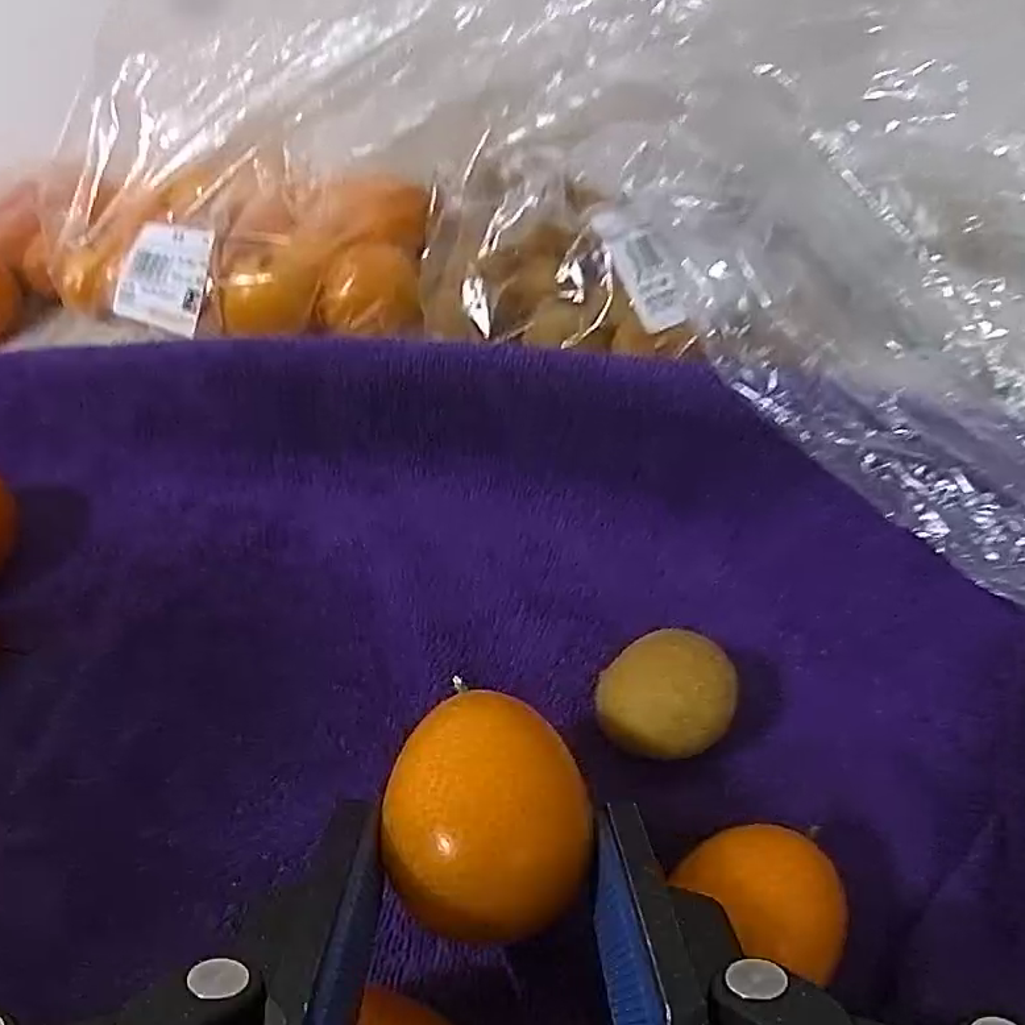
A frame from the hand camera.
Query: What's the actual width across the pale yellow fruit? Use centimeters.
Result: 2.7 cm.
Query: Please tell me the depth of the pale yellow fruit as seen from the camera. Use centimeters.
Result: 14.0 cm.
